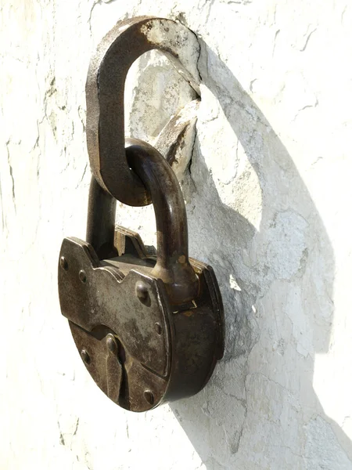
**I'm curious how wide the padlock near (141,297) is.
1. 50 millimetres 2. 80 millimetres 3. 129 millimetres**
2

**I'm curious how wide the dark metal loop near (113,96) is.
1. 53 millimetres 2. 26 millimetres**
1

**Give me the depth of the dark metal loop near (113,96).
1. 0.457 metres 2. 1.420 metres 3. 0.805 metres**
1

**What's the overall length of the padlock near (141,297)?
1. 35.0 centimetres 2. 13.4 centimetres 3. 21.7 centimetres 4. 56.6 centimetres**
2

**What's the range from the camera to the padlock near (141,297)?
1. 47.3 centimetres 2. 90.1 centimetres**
1

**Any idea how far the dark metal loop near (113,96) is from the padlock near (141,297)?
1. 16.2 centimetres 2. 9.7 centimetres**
2

